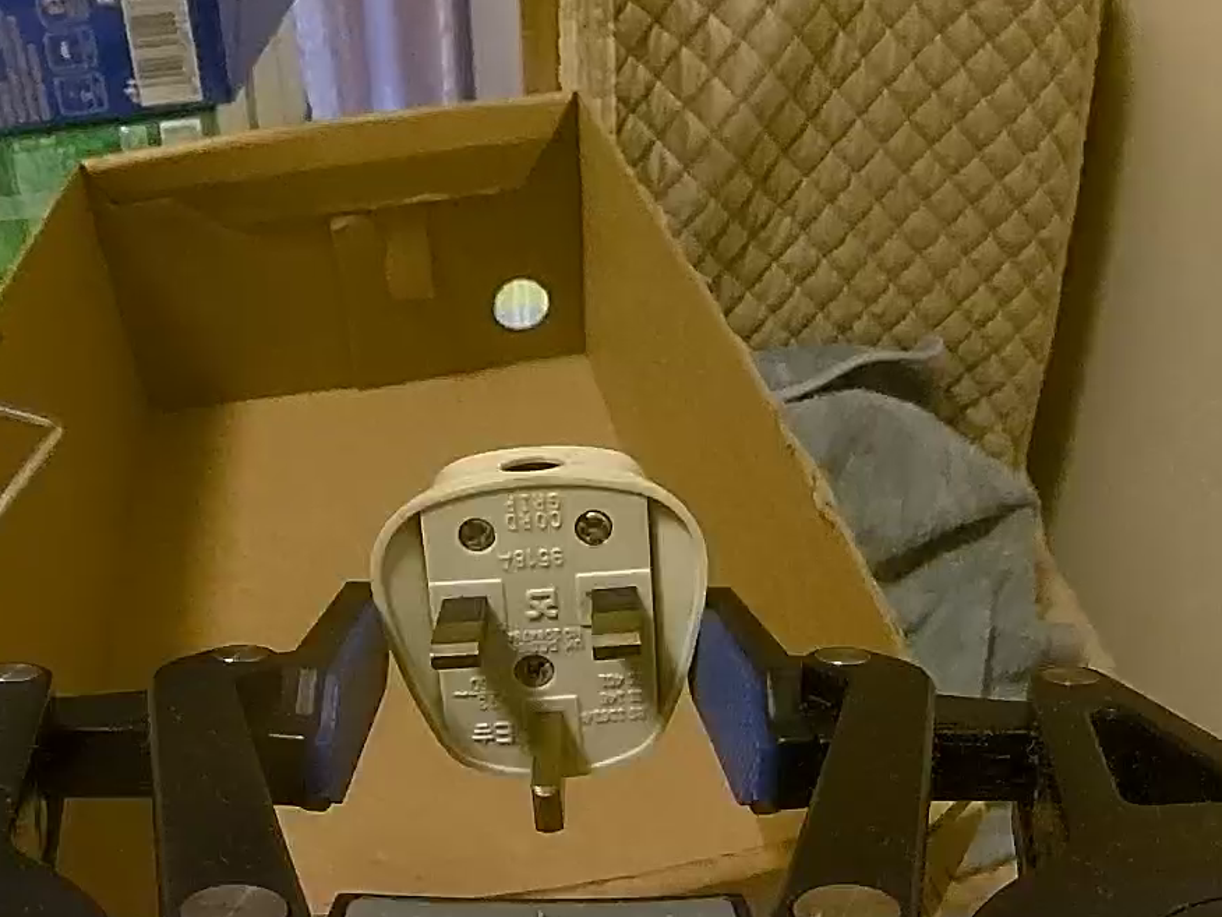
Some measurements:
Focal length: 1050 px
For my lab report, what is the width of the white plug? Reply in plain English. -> About 4.2 centimetres across.
